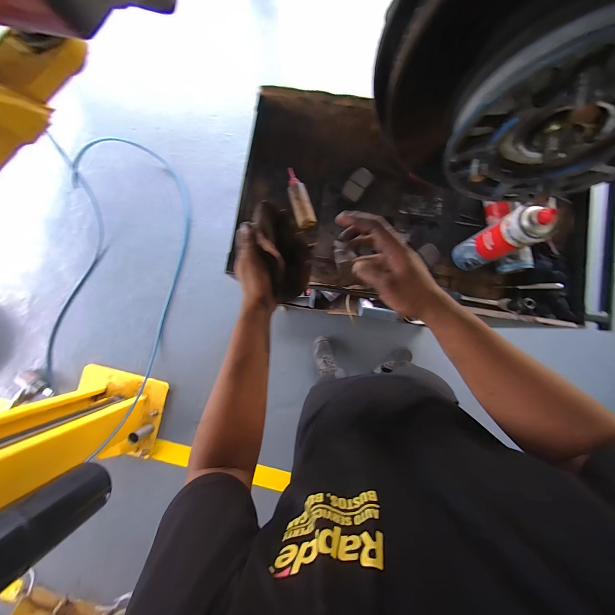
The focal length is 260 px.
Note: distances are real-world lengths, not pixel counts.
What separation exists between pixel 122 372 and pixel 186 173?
3.642 ft

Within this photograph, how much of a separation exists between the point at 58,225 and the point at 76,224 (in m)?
0.118

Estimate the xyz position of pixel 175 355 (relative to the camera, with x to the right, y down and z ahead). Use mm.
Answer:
(-726, 266, 1422)

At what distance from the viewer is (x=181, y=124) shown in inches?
55.45

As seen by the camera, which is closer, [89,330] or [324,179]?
[324,179]

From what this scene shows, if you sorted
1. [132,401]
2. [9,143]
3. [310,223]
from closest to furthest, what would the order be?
[9,143], [310,223], [132,401]

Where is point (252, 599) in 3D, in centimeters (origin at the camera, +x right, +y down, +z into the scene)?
(-3.4, 18.0, 15.9)

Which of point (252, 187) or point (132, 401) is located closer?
point (252, 187)

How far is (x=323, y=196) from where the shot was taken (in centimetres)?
65.4

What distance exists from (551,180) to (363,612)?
13.64 inches

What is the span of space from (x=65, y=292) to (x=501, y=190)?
73.78 inches

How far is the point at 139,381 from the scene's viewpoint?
1344 millimetres

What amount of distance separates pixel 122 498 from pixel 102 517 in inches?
4.30

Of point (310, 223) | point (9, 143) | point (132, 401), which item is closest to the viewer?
point (9, 143)

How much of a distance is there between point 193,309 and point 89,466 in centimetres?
80.7

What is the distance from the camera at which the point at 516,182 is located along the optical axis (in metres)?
0.241

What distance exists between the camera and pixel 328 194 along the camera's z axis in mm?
654

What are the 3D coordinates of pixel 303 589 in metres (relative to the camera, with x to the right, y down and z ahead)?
(-0.003, 0.175, 0.160)

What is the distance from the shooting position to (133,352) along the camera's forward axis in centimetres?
139.8

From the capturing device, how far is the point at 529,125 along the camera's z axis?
0.190m

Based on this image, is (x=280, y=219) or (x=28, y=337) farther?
(x=28, y=337)

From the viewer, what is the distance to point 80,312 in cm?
138.5

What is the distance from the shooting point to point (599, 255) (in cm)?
61.3
